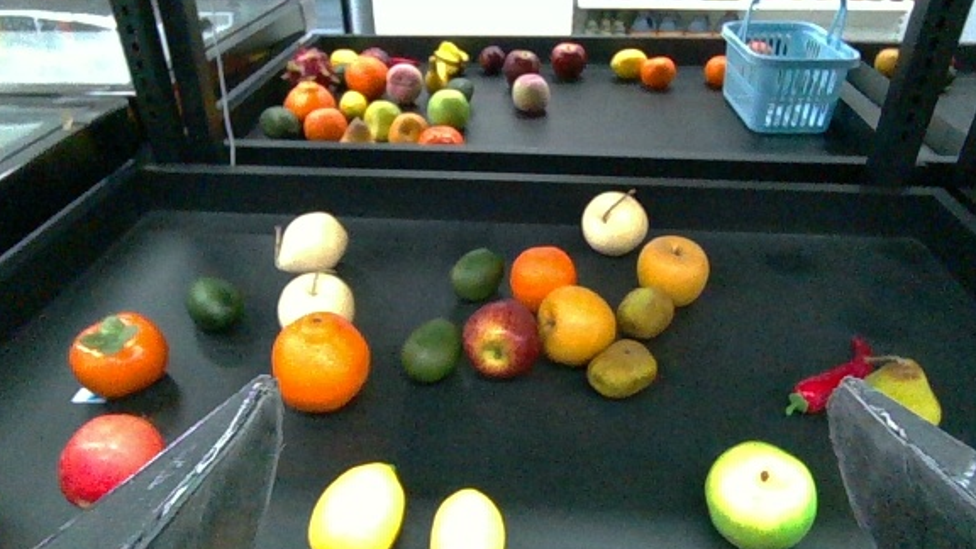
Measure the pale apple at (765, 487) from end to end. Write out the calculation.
True size ≈ 8.6 cm
Edges: (736, 547), (783, 451)
Apparent size = √((783 - 736)² + (547 - 451)²) = 107 px
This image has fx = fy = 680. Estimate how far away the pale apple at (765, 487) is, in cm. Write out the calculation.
Distance from the camera = focal length × true size / apparent size = 680 × 8.6 / 107 = 54.7 cm
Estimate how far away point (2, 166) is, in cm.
81.5
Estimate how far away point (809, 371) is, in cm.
73.1
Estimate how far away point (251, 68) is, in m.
1.519
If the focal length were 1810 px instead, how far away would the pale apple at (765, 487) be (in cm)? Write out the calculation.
Distance from the camera = focal length × true size / apparent size = 1810 × 8.6 / 107 = 145.5 cm
